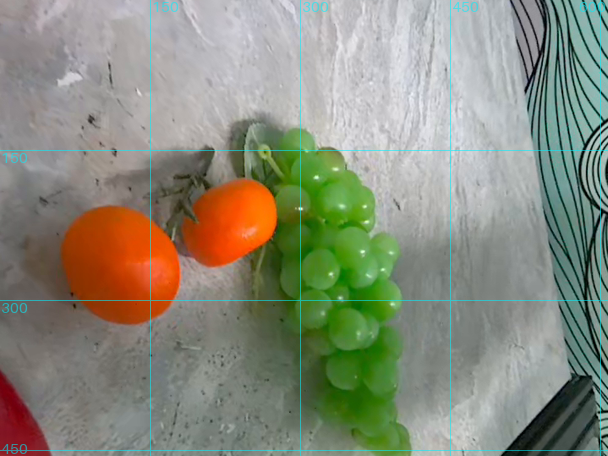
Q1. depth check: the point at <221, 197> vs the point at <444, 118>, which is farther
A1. My answer is the point at <444, 118>.

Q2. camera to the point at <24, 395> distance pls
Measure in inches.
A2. About 7.9 inches from the camera.

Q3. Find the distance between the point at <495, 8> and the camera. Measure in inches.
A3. Close to 23.7 inches.

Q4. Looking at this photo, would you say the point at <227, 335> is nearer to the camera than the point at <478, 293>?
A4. Yes

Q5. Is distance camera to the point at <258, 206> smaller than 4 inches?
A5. No

